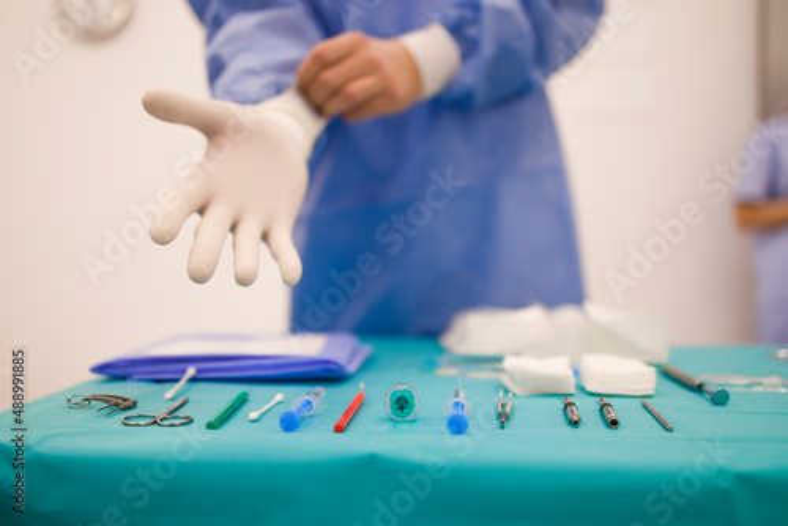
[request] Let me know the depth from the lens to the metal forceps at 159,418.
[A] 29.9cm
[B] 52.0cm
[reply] [B]
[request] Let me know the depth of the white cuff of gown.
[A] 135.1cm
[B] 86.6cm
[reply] [B]
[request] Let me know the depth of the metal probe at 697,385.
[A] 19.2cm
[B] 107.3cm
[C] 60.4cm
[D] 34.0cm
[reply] [C]
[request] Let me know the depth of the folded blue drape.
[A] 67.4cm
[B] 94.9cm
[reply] [A]
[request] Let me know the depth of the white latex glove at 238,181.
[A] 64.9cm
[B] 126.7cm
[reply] [A]
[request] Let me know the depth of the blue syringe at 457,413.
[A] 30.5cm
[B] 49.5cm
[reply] [B]
